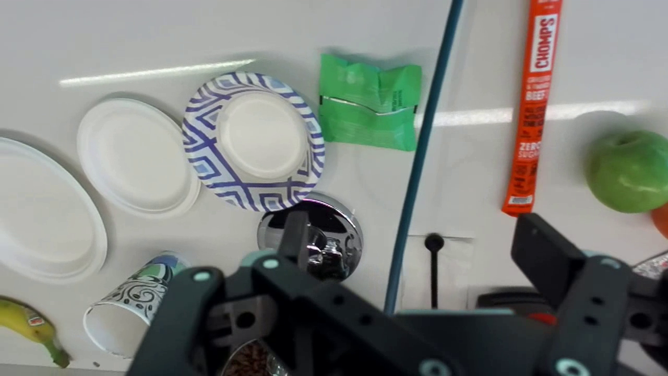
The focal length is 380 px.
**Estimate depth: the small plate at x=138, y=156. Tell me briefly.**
Roughly 45.5 centimeters.

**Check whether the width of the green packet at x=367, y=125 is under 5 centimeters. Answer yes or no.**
no

